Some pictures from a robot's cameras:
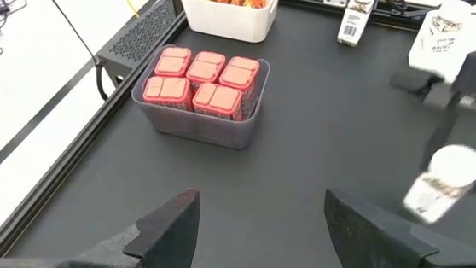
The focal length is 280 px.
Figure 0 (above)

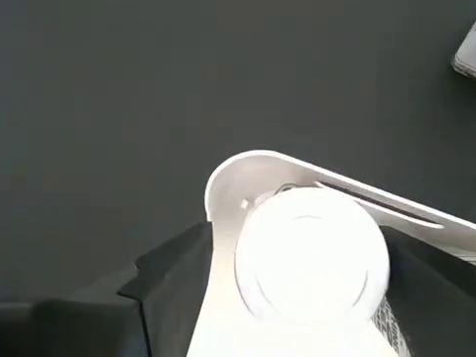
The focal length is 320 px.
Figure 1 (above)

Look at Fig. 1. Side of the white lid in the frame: right.
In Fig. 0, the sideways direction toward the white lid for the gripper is right.
